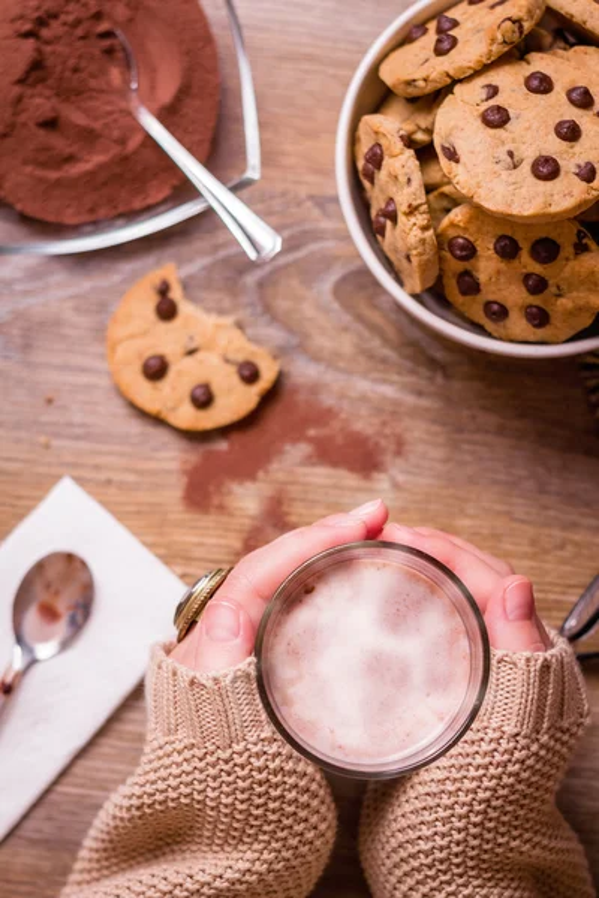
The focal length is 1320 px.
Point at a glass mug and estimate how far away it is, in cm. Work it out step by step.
Pixel: (373, 659)
Edge pixels: (358, 776), (385, 542)
Size in pixels = √((385 - 358)² + (776 - 542)²) = 236 px
Real size ≈ 7.7 cm
Distance = focal length · real size / size in pixels = 1320 · 7.7 / 236 = 43.1 cm
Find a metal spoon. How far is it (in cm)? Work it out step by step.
Pixel: (201, 175)
Edge pixels: (114, 29), (267, 259)
Size in pixels = √((267 - 114)² + (259 - 29)²) = 276 px
Real size ≈ 10.6 cm
Distance = focal length · real size / size in pixels = 1320 · 10.6 / 276 = 50.7 cm
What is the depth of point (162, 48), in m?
0.522
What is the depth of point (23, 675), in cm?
52.8
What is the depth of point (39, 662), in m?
0.530
